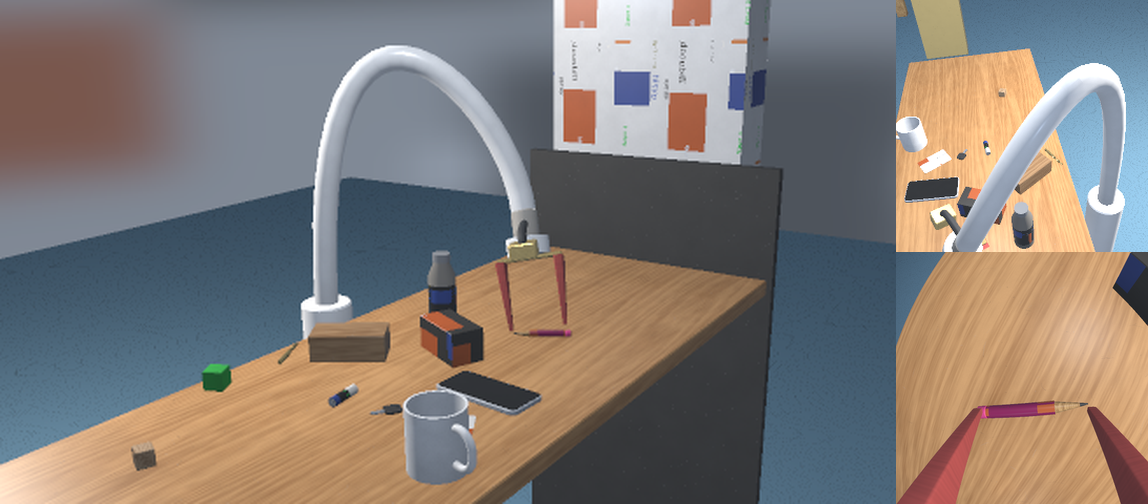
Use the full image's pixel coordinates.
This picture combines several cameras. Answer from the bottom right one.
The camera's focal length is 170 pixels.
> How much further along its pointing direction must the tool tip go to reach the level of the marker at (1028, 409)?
About 0.5 cm
